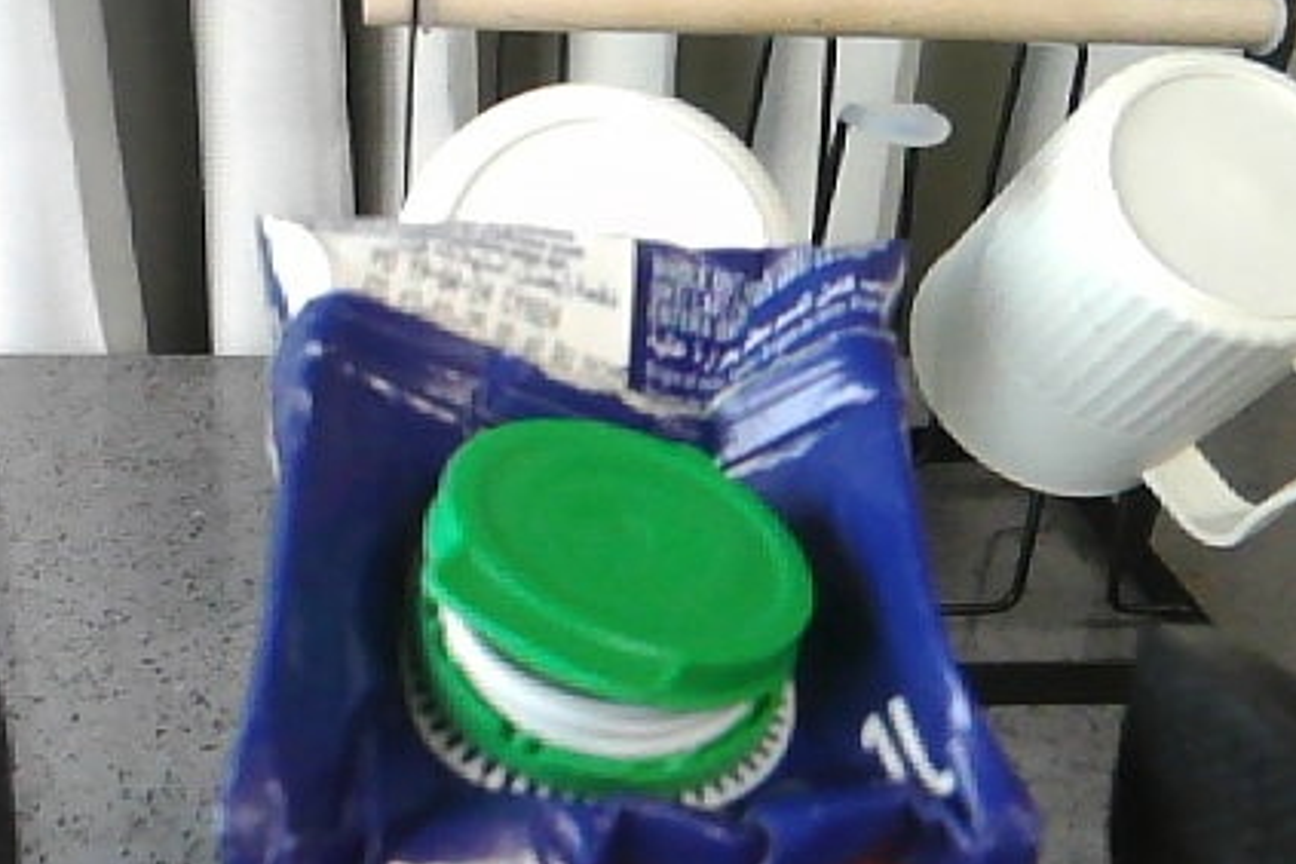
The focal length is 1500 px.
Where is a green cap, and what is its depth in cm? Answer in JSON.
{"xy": [611, 571], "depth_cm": 11.1}
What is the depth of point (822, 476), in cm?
13.0
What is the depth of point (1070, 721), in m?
0.394
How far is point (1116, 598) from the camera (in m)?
0.432
